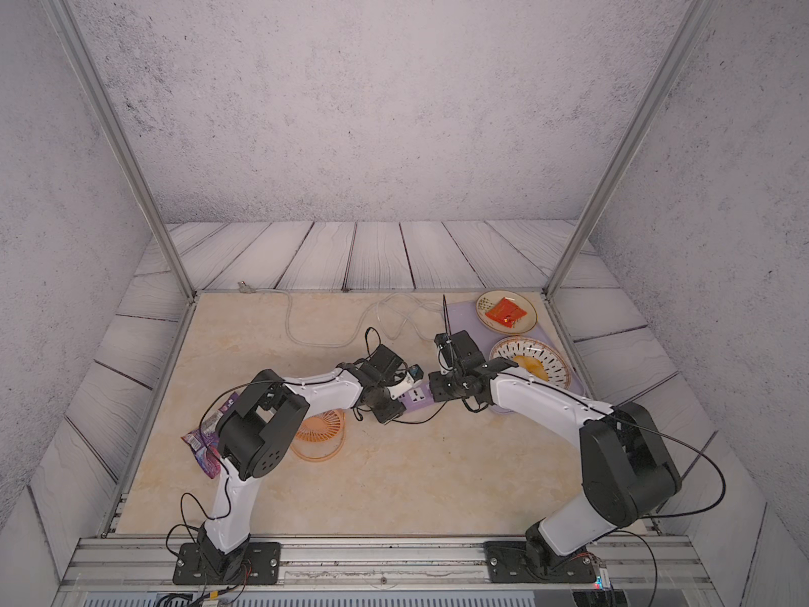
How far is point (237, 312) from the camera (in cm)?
119.8
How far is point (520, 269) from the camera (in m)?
1.207
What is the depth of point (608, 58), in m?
0.788
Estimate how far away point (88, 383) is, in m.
0.793
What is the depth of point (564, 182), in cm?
98.8
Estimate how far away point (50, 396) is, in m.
0.695
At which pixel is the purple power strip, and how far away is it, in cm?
(420, 395), 95.3 cm
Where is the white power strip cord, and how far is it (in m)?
(392, 301), 1.220 m
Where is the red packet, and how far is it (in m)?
(507, 310), 1.147 m
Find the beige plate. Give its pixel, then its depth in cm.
(486, 302), 118.3 cm
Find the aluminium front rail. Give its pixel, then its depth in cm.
(307, 563), 75.7 cm
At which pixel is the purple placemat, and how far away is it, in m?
(463, 315), 1.162 m
